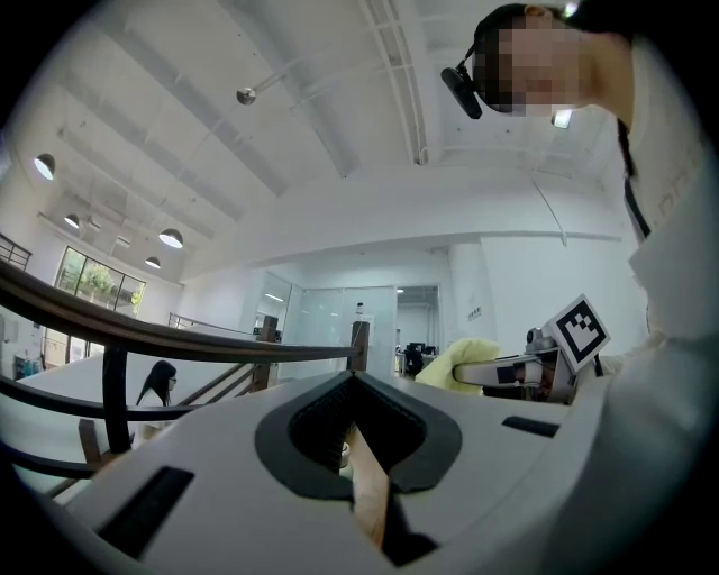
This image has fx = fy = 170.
What's the distance to the spot at pixel 342,139 from the camera position (centimeters)? Just the number.
=> 213
Check whether the distance from the camera to the cloth at 453,363 is below 40 cm. Return a boolean.
=> True
What is the true 3D distance from the spot at pixel 376,344 to the spot at pixel 408,311 (centimeters)? Just the number.
=> 167
